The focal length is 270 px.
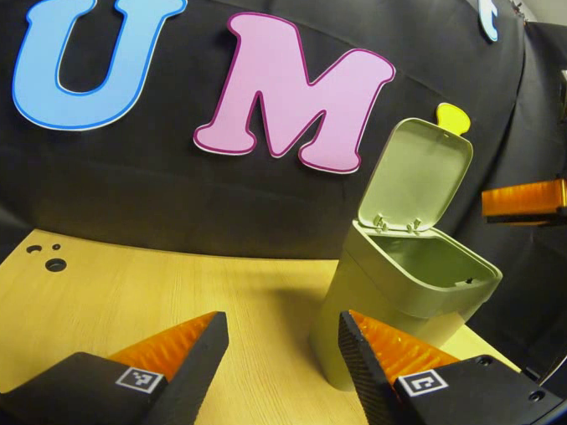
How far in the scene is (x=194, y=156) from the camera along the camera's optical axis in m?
0.474

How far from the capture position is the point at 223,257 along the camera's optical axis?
2.245 feet

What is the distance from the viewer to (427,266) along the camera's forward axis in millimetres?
451

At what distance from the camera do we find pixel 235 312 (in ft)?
1.659

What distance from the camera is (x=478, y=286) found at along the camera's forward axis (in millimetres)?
249

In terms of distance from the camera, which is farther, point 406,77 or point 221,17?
point 406,77

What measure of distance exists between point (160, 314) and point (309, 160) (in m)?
0.456

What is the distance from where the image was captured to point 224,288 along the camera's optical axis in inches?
22.44

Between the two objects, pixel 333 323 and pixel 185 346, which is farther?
pixel 333 323

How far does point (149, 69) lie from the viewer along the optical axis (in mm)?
356

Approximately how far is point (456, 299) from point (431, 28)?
65.5cm

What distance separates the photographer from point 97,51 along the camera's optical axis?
298 millimetres

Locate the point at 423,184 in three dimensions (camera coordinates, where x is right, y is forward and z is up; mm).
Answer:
(226, 389, 49)

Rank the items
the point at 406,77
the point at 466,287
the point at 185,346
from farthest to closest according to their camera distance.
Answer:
the point at 406,77 → the point at 466,287 → the point at 185,346

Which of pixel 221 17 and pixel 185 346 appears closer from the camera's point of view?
pixel 185 346

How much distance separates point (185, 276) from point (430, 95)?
75.7cm

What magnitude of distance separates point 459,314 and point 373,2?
0.659m

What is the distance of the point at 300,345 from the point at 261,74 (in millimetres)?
570

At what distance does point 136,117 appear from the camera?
0.398 metres

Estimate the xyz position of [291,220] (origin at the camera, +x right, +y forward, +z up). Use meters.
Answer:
(0.018, 0.624, -0.021)

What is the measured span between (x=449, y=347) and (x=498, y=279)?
1.053ft

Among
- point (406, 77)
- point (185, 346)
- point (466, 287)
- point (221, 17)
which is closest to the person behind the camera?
point (185, 346)

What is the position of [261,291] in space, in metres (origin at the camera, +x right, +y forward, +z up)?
(-0.050, 0.592, -0.207)
